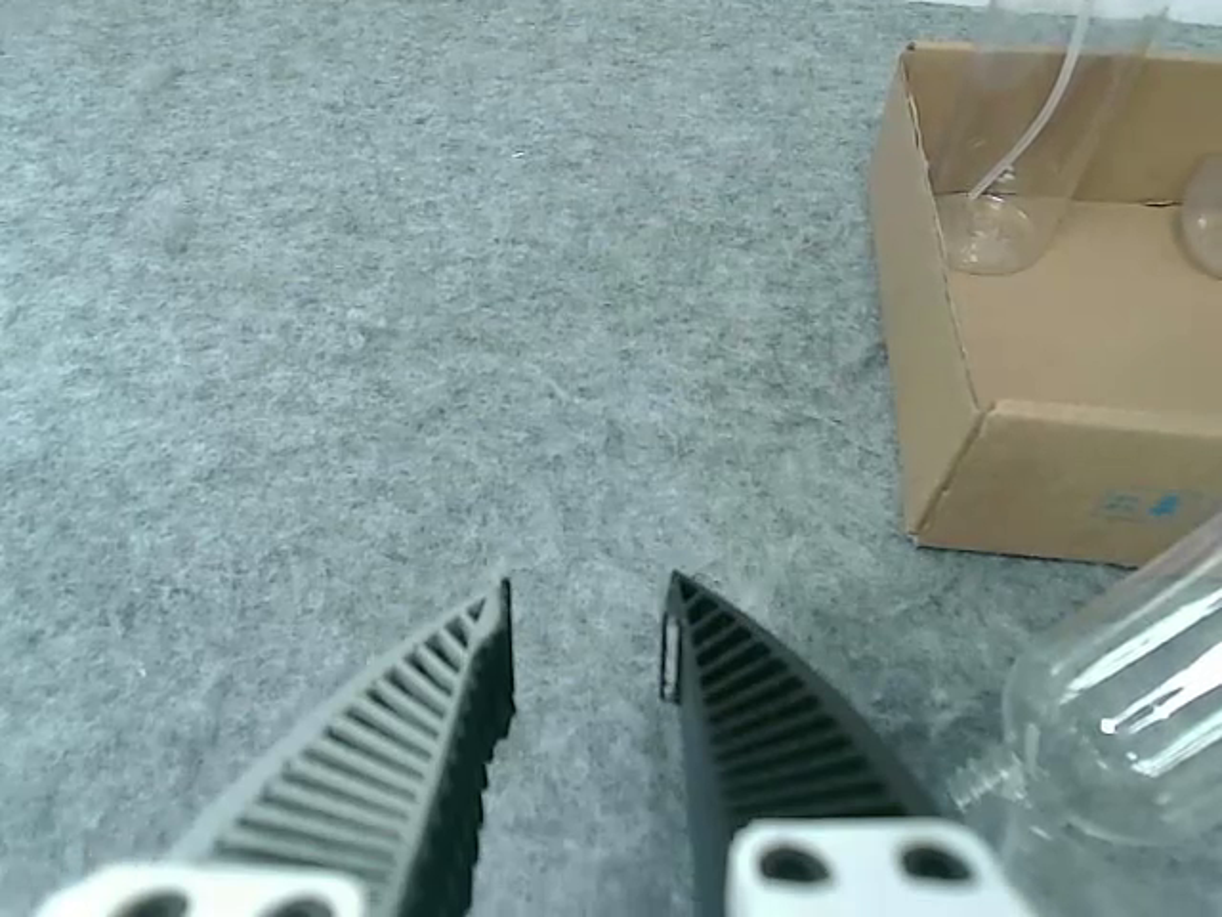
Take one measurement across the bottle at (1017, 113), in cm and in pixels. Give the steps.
True size ≈ 5.0 cm
Endpoints: (963, 87), (1094, 151)
Size in the image = √((1094 − 963)² + (151 − 87)²) = 146 px
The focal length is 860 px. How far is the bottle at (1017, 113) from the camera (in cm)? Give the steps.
Depth = focal length × true size ÷ size in the image = 860 × 5.0 ÷ 146 = 29.5 cm
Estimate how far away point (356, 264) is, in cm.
29.7
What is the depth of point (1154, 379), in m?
0.273
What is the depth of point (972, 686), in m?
0.209
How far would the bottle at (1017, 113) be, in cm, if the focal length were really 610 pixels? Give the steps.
Depth = focal length × true size ÷ size in the image = 610 × 5.0 ÷ 146 = 20.9 cm
